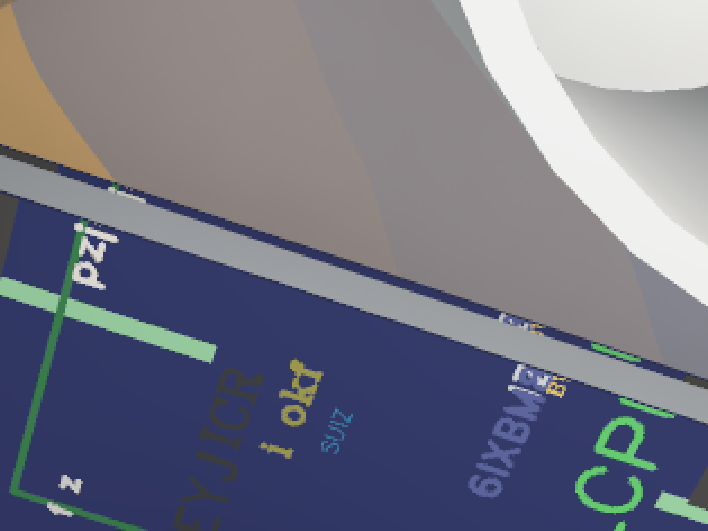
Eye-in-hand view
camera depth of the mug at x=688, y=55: 14.3 centimetres.
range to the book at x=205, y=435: 15.0 centimetres.
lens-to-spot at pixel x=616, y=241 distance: 15.9 centimetres.
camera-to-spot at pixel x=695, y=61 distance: 14.4 centimetres.
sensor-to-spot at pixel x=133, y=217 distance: 14.9 centimetres.
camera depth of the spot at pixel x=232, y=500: 15.5 centimetres.
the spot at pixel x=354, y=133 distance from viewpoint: 15.2 centimetres.
